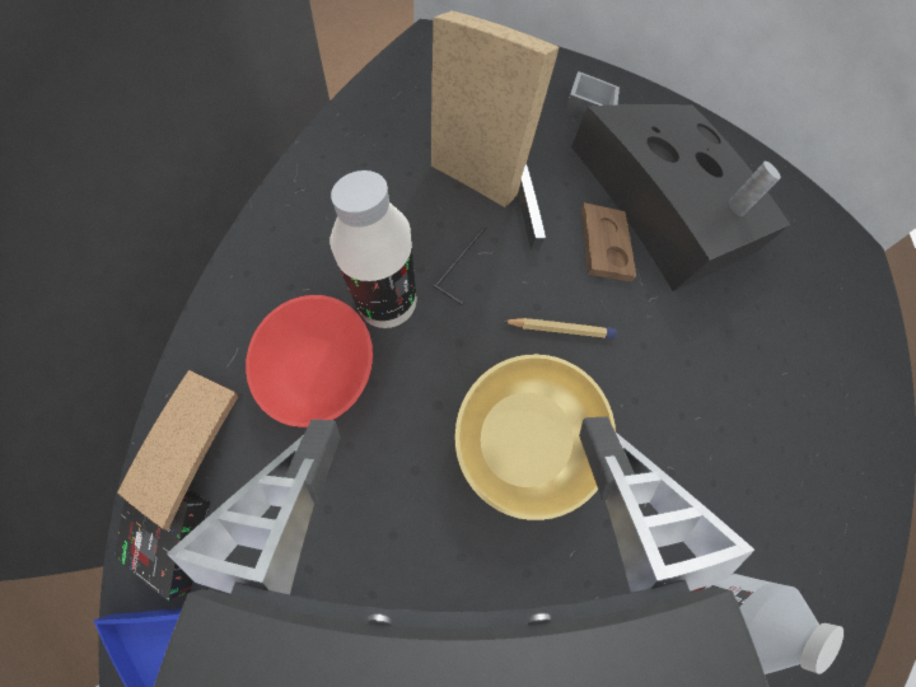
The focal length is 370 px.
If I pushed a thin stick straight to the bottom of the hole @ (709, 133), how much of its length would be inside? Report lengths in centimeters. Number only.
0.5
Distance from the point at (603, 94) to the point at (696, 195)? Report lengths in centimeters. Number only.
24.7
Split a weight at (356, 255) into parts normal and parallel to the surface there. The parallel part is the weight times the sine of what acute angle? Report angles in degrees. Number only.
65
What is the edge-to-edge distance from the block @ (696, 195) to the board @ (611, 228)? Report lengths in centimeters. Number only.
0.5
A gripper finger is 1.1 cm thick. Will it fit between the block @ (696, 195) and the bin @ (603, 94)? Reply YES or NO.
YES.
